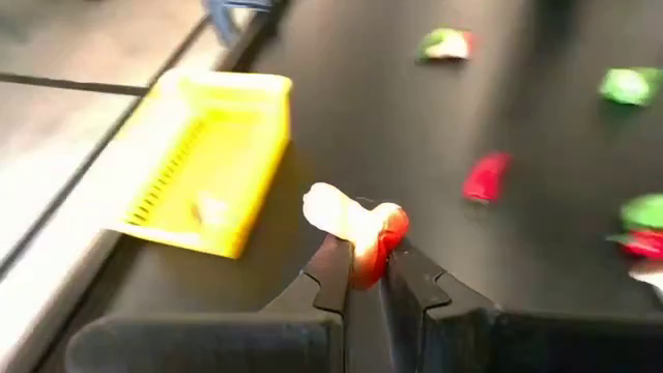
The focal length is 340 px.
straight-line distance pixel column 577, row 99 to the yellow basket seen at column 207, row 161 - 12.8 inches
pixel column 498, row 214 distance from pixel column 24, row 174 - 81.0 inches
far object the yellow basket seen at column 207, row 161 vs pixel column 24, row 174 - pixel column 24, row 174
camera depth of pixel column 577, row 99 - 11.1 inches
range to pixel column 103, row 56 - 81.0 inches
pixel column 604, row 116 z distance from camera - 10.6 inches
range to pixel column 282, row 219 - 10.2 inches
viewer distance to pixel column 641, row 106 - 10.6 inches
